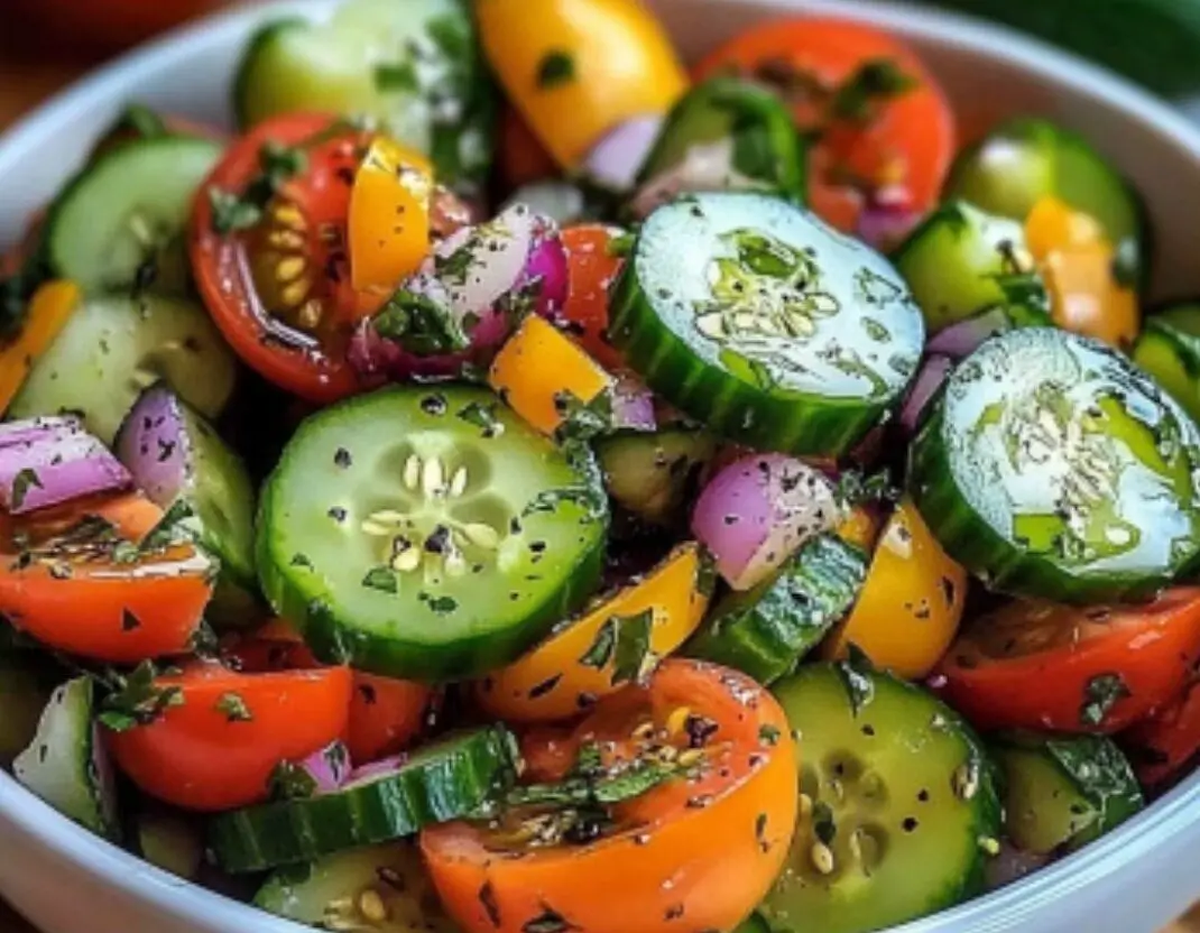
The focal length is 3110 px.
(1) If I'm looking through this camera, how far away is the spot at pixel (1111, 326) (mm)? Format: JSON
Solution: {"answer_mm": 416}
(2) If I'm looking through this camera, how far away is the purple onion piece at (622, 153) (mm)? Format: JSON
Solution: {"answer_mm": 435}
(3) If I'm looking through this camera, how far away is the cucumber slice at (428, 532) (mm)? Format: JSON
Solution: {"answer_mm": 350}
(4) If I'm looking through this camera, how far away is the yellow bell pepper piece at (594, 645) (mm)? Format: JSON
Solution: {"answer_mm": 346}
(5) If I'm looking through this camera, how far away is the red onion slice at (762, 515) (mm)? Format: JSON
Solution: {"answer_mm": 356}
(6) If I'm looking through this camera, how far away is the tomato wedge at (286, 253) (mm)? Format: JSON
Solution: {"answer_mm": 393}
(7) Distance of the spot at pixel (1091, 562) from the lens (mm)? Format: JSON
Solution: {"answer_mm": 355}
